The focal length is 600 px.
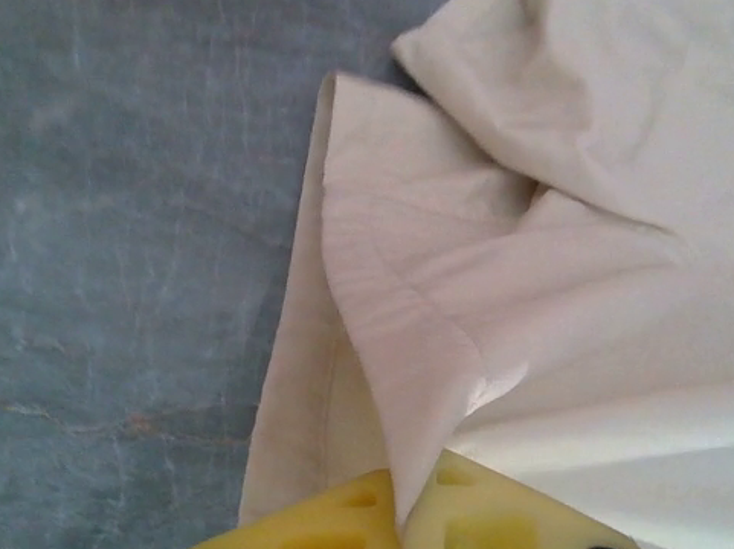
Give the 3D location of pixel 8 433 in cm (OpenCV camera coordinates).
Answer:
(-14.1, 6.3, 24.3)

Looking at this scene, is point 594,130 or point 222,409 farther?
point 594,130

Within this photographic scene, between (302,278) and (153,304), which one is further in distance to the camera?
(302,278)

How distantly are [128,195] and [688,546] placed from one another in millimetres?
315

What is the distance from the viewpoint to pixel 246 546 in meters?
0.068

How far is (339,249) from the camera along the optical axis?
0.931 ft

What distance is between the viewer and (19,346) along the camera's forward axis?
251mm

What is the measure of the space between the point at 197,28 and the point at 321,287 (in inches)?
5.80

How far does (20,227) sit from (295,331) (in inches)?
4.92

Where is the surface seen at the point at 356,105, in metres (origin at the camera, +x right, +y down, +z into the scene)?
(-0.005, -0.089, 0.315)

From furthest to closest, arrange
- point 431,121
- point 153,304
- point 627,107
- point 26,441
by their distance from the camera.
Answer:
point 627,107, point 431,121, point 153,304, point 26,441

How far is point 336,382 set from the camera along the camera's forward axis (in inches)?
10.86

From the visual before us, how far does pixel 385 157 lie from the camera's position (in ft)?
1.034

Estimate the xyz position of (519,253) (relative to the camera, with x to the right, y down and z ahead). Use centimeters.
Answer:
(8.0, -1.1, 30.9)

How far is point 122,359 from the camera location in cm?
26.1

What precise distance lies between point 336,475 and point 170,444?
0.236ft

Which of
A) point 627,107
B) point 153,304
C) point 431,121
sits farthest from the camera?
point 627,107

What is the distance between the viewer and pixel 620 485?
0.288 m

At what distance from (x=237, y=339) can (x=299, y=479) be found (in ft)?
0.224

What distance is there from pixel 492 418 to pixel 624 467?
0.245 ft

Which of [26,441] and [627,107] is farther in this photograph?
[627,107]

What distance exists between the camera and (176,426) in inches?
10.31

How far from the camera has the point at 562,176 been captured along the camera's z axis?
12.70 inches
